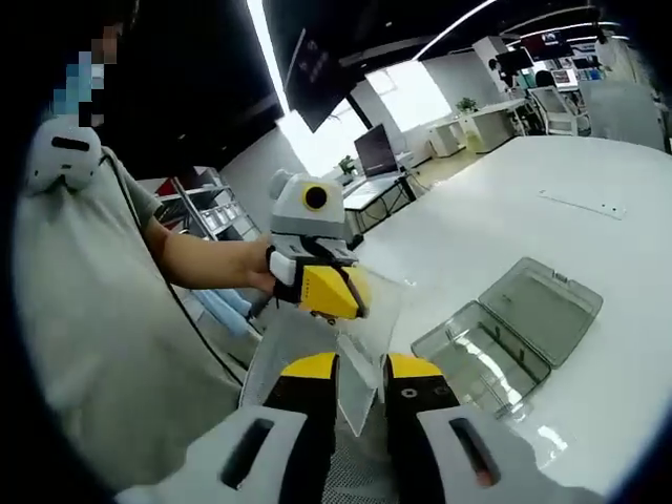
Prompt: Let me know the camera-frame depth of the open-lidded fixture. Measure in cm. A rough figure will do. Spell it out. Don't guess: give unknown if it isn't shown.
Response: Twenty-four centimetres.

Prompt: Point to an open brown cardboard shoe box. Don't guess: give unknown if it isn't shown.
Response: unknown

